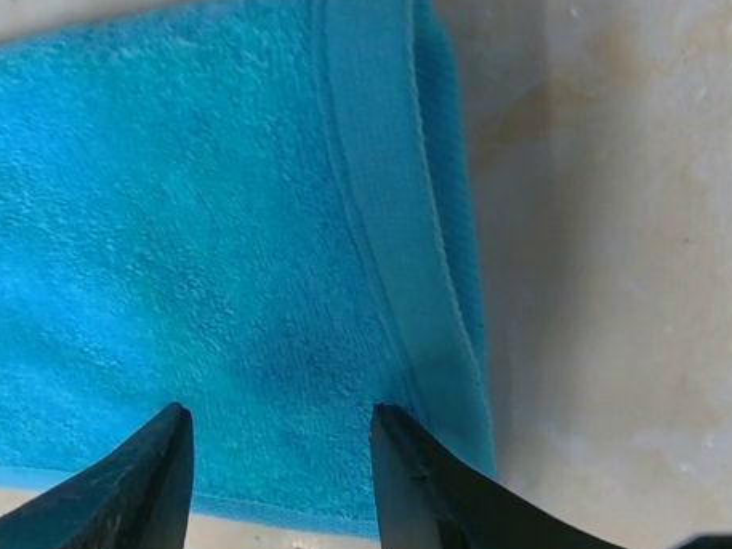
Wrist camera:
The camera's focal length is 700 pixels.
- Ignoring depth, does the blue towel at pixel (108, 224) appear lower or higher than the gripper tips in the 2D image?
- Higher
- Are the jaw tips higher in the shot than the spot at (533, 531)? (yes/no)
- Yes
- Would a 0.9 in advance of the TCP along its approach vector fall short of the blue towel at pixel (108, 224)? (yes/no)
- Yes
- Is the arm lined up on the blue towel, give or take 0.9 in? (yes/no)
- No
